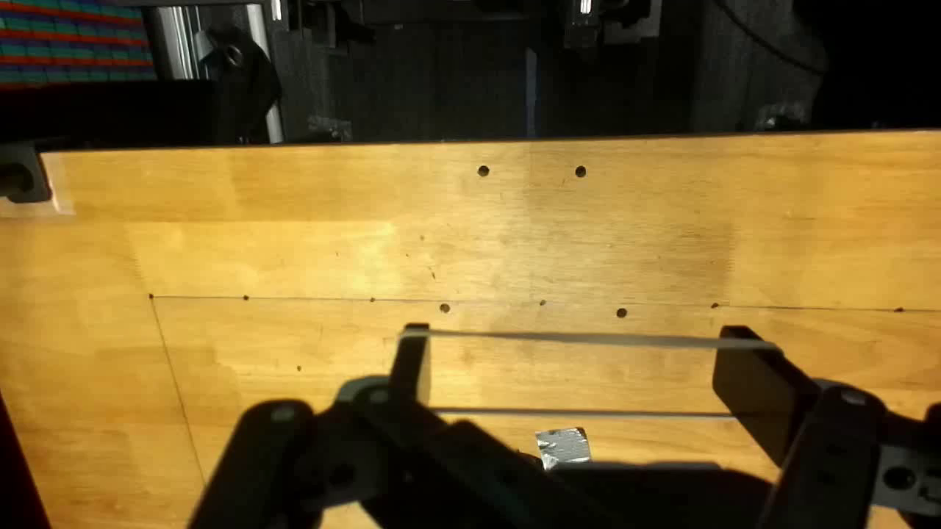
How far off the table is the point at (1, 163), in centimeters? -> 2.0 cm
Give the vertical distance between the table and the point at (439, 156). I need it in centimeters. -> 0.0 cm
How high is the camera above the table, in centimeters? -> 44.5 cm
